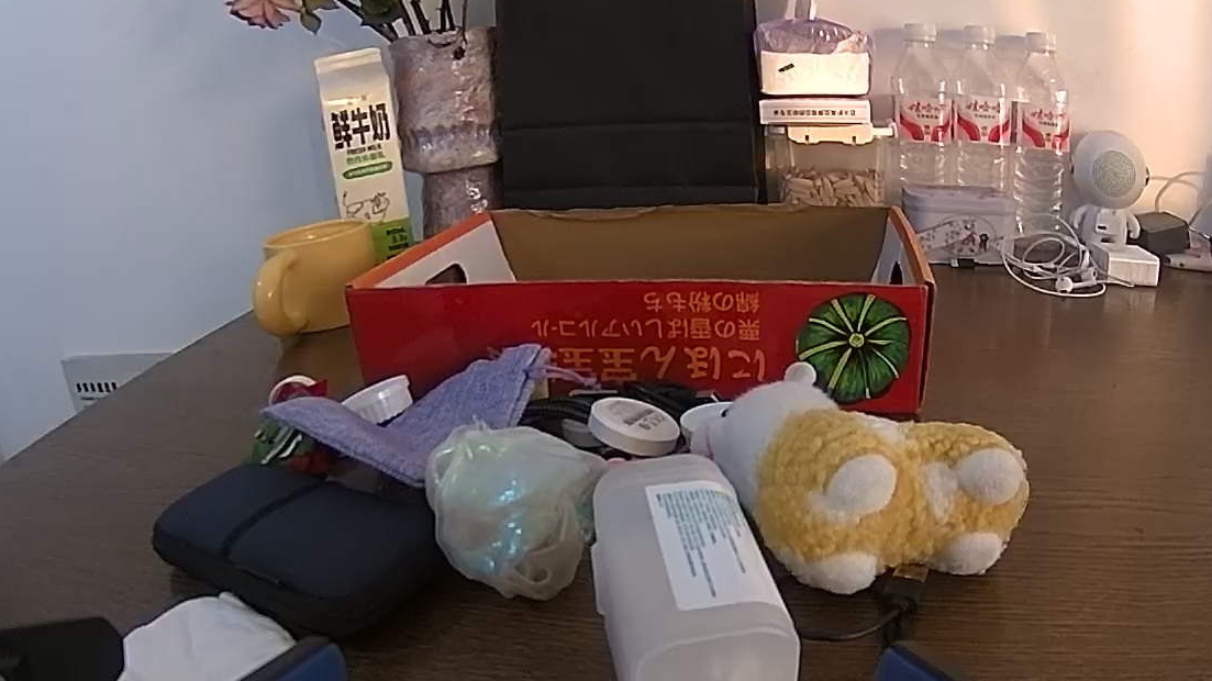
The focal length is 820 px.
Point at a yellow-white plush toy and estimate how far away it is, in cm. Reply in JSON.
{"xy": [851, 497], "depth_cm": 26.1}
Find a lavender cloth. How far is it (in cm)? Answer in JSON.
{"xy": [490, 392], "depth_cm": 39.8}
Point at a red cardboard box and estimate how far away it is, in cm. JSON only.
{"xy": [710, 299], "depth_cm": 41.0}
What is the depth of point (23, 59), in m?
1.007
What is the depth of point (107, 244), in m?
1.127
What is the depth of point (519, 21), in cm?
72.8
